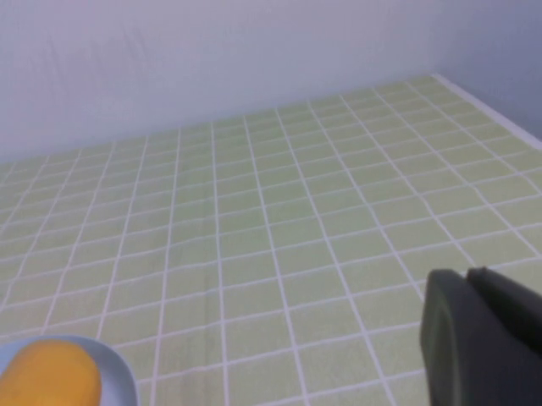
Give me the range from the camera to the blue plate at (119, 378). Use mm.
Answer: About 352 mm
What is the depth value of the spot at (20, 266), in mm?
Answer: About 521 mm
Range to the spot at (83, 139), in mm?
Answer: About 764 mm
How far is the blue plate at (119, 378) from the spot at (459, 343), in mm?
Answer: About 313 mm
